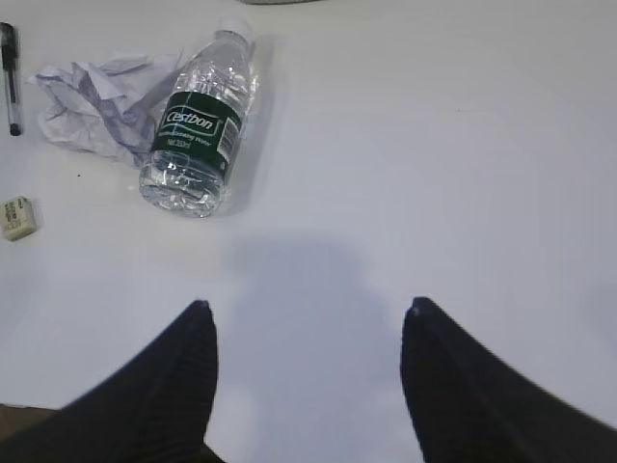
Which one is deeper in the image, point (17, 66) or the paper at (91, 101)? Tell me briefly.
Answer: Point (17, 66), by depth.
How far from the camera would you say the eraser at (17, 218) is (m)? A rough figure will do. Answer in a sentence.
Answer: Its depth is about 0.39 m.
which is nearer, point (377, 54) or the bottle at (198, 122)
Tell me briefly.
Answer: The bottle at (198, 122), it seems.
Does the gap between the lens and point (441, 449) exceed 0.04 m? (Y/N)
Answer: Y
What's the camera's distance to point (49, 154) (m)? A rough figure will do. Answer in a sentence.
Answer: I'd say 0.43 m.
